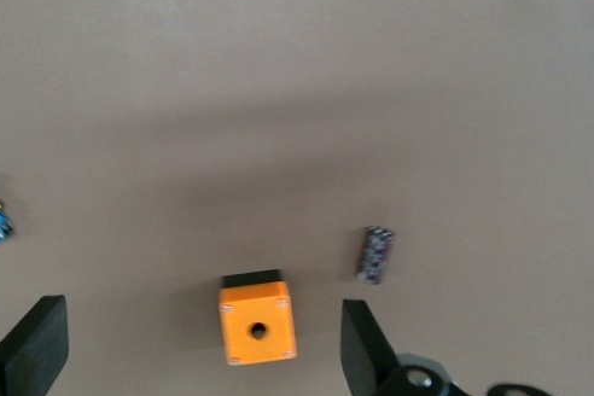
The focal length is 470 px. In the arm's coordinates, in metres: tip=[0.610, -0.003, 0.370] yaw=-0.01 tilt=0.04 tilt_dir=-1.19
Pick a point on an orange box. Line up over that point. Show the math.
Orange box: pixel (256, 310)
Where the gripper would land: (221, 142)
Error right in the picture ≈ 0.036 m
Error up in the picture ≈ -0.178 m
Picture right, in the arm's axes = (cos(yaw), sin(yaw)) = (cos(-0.01), sin(-0.01)) = (1.000, -0.010)
Picture up, in the arm's axes = (-sin(yaw), cos(yaw)) = (0.010, 1.000)
Move = error right × picture right + error up × picture up = 0.036 × (1.000, -0.010) + (-0.178) × (0.010, 1.000) = (0.034, -0.178) m
Target = tip + move = (0.610, -0.003) + (0.034, -0.178) = (0.644, -0.181) m
Distance to move = √(0.034² + (-0.178)²) = 0.181 m
Lined up before the move (within 0.02 m)? 0.181 ≥ 0.02, so no
